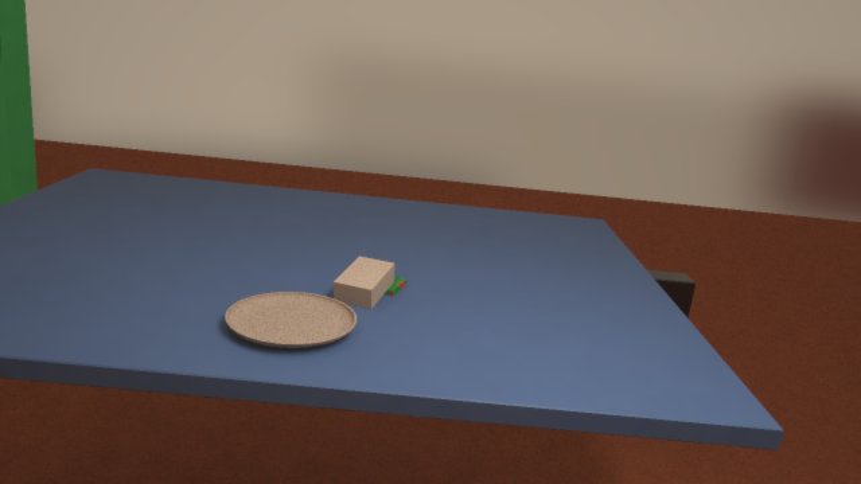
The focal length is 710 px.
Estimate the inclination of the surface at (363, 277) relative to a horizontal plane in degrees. 8
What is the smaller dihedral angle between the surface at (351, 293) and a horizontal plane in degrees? 83
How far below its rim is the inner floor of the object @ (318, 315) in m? 0.012
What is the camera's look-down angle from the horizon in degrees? 17
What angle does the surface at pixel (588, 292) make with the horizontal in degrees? 0
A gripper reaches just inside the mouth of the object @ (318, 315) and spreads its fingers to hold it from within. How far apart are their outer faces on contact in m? 0.173
